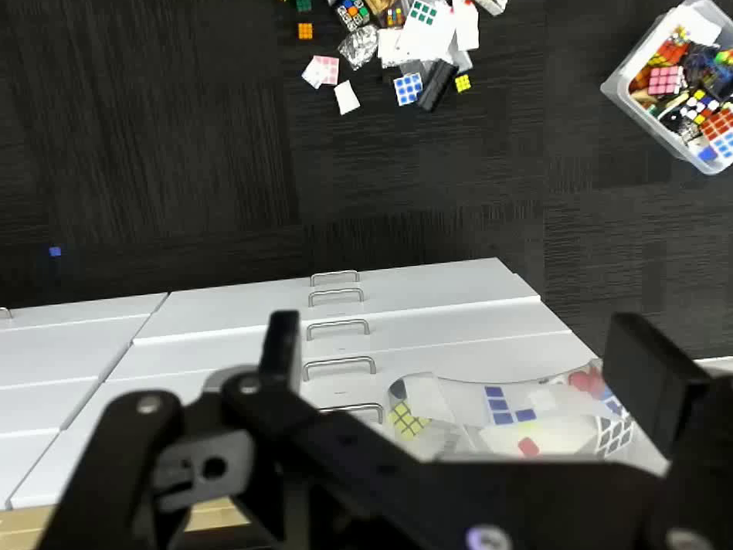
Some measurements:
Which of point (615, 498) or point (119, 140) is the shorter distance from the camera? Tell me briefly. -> Point (615, 498), by the look of it.
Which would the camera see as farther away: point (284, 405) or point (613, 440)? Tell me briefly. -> Point (613, 440) is deeper.
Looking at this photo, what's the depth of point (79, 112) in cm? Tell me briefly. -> 129 centimeters or so.
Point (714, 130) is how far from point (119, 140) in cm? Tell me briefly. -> Roughly 135 centimeters in a straight line.
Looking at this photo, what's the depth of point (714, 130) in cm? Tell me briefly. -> Roughly 128 centimeters from the viewpoint.
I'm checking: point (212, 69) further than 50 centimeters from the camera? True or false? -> true
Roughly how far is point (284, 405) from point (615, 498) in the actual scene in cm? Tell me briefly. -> It's about 6 centimeters.
